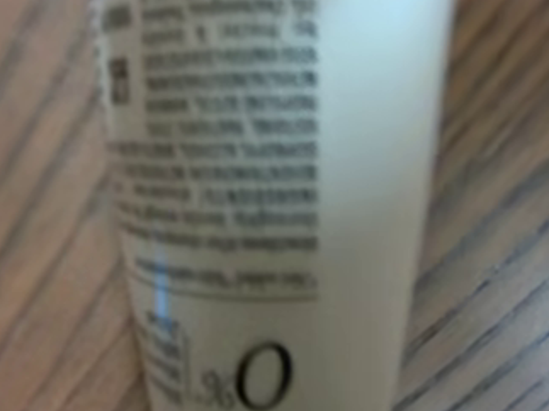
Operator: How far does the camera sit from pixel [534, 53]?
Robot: about 10.3 cm
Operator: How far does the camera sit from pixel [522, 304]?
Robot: about 11.7 cm
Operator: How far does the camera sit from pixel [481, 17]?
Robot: about 10.2 cm
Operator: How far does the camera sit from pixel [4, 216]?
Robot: about 11.9 cm
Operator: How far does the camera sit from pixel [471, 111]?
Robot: about 10.7 cm
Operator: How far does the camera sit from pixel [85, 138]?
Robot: about 11.3 cm
